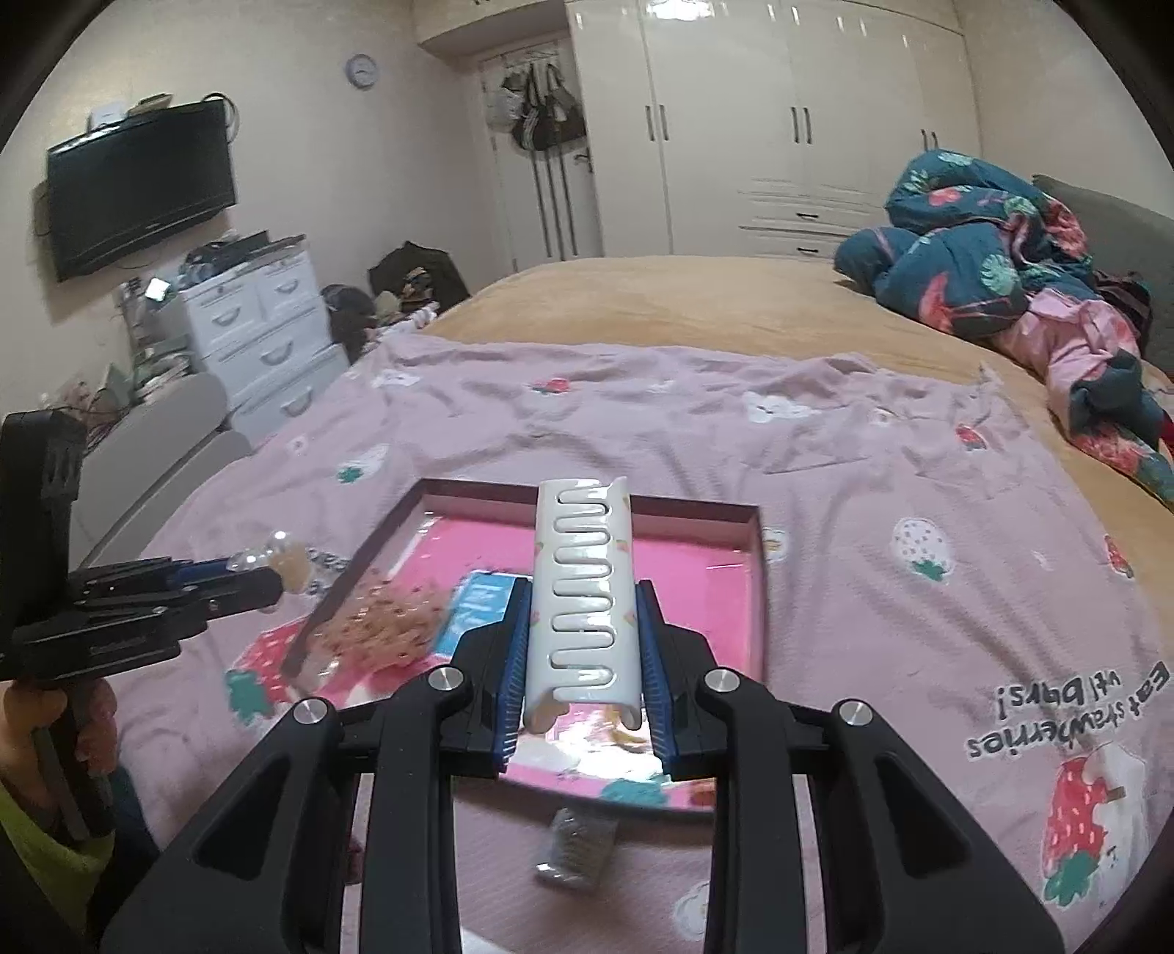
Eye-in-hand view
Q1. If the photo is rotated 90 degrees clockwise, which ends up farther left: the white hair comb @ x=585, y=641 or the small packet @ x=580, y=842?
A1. the small packet

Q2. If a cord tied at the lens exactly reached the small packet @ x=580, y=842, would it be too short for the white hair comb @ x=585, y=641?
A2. no

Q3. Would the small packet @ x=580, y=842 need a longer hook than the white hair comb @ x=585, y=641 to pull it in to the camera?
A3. yes

